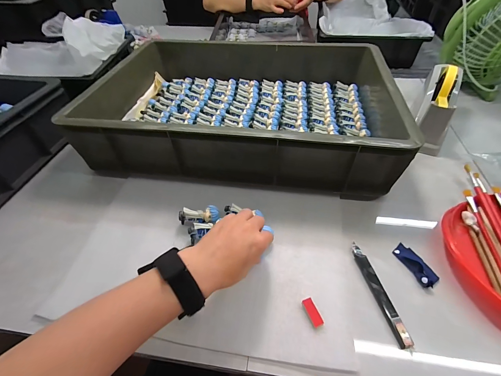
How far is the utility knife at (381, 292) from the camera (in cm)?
34.7
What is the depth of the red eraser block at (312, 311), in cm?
32.7
